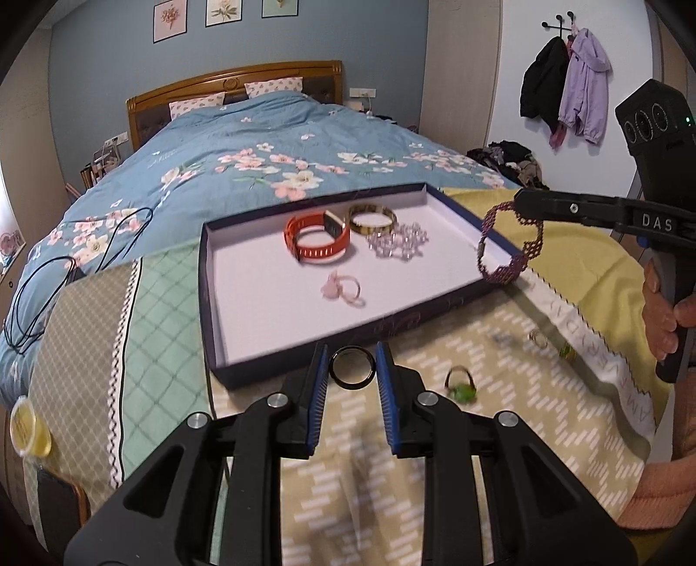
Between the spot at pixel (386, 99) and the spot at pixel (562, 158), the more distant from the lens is the spot at pixel (386, 99).
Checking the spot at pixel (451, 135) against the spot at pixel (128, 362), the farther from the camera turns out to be the spot at pixel (451, 135).
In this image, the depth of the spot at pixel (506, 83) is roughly 4.2 ft.
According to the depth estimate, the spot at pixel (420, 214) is 1.1 ft from the camera.
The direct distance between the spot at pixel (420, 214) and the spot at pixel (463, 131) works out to 6.9 ft.
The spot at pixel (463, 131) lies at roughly 6.1 ft from the camera.
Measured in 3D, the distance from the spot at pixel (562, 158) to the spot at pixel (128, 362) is 6.5 ft.
